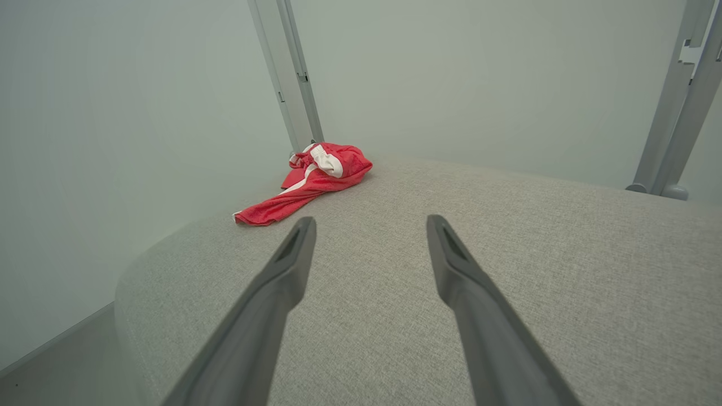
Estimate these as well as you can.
Give the depth of the garment located at [309, 180] relative to the camera. Measure in m. -> 0.436 m.
Who's farther from the camera here, the spot at [193, 102] or the spot at [601, 314]? -> The spot at [193, 102].
Is the spot at [412, 380] more remote from the camera than the spot at [434, 49]? Yes or no? -> No.
Which one is more distant from the lens: the spot at [485, 68] or the spot at [615, 139]? -> The spot at [485, 68].
